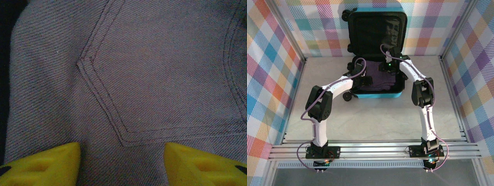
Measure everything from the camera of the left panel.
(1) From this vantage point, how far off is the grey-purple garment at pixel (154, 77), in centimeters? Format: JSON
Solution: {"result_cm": 11.4}
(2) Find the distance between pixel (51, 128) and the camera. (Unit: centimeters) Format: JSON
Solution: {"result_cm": 8.3}
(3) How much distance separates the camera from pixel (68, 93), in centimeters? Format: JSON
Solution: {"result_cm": 9.0}
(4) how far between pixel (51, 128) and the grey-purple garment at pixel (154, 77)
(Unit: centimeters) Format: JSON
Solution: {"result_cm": 7.7}
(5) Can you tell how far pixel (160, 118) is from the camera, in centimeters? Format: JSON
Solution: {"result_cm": 11.0}
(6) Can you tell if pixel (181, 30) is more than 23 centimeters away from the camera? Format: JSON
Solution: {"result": false}
